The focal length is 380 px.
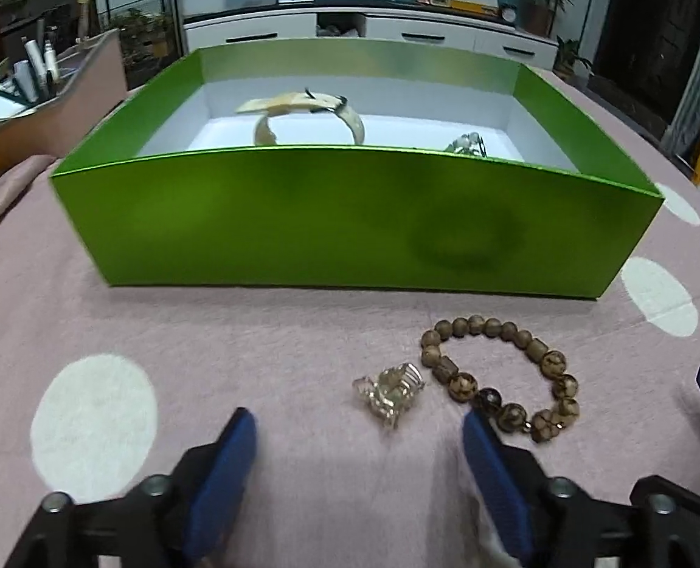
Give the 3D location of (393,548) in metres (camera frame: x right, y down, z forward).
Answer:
(0.014, 0.088, 0.102)

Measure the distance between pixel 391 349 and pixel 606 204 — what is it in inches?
4.45

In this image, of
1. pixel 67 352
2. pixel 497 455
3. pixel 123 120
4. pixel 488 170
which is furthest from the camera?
pixel 123 120

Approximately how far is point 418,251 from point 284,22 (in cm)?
175.4

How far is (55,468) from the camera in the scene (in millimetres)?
107

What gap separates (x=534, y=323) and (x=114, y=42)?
0.526 metres

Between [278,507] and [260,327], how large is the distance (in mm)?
78

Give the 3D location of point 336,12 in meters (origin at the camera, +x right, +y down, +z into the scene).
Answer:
(-0.070, -1.306, 1.441)

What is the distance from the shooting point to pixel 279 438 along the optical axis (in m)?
0.127

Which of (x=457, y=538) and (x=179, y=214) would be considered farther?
(x=179, y=214)

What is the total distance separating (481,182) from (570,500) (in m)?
0.107

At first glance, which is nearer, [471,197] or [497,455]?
[497,455]

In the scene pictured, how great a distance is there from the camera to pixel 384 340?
158mm

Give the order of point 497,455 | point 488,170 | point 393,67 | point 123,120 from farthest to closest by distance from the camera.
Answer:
point 393,67 → point 123,120 → point 488,170 → point 497,455

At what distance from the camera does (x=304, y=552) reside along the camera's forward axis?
0.327 feet

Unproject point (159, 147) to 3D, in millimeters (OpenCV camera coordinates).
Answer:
(-129, -95, 219)

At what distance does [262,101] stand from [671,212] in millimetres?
372

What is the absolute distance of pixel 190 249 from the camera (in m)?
0.155

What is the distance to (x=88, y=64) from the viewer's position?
281mm

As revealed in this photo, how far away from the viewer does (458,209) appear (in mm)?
138

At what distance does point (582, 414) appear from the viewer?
0.440 feet

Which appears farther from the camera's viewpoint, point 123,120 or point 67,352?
point 123,120

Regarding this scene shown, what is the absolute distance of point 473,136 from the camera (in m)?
0.243
